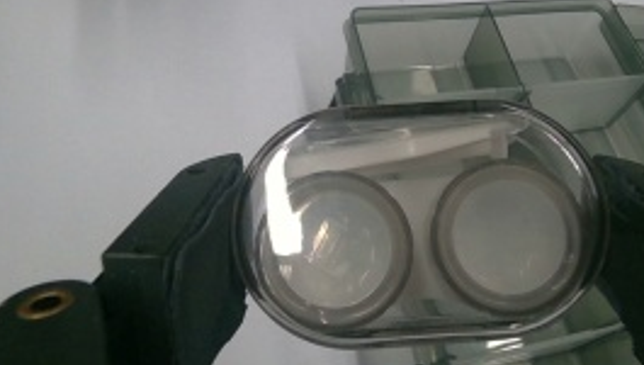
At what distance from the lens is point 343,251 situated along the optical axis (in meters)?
0.074

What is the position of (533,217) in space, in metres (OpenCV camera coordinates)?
(0.030, 0.005, 0.074)

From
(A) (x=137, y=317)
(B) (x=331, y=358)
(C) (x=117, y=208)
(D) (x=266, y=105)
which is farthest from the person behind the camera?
(D) (x=266, y=105)

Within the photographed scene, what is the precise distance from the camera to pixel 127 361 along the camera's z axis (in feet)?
0.223

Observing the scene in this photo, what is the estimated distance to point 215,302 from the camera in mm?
77

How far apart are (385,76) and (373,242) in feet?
0.640

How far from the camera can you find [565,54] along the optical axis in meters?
0.266

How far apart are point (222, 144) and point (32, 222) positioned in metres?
0.078

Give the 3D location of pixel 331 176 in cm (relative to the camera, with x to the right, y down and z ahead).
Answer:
(0.2, -0.1, 7.6)

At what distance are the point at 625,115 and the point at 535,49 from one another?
0.055 m

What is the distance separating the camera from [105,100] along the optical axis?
9.49 inches

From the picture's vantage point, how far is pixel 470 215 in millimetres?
74

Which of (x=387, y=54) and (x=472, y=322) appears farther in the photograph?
(x=387, y=54)

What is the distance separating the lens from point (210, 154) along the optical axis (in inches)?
9.15

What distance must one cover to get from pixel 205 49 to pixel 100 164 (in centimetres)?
7.3

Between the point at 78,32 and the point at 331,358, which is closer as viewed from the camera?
the point at 331,358

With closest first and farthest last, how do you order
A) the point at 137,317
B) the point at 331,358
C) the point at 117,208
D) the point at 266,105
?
the point at 137,317 < the point at 331,358 < the point at 117,208 < the point at 266,105

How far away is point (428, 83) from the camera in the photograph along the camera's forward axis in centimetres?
25.7

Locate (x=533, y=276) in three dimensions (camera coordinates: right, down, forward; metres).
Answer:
(0.030, 0.013, 0.073)

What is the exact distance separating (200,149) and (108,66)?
62mm

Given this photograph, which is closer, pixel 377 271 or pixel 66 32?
pixel 377 271

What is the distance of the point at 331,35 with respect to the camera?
0.269 metres

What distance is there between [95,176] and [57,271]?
0.132 ft
